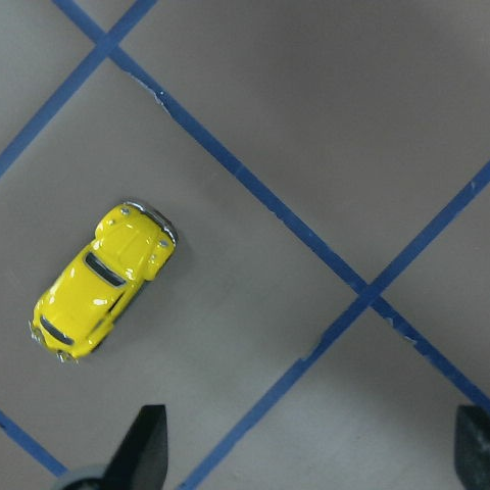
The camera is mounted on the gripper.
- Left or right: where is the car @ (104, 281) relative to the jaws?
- Confirmed: left.
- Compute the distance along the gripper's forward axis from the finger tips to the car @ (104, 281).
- That'd be 126 mm.
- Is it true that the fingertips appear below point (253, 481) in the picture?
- No.
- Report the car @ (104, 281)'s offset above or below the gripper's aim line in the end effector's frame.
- Approximately 24 mm up.
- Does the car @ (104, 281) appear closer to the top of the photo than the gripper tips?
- Yes.
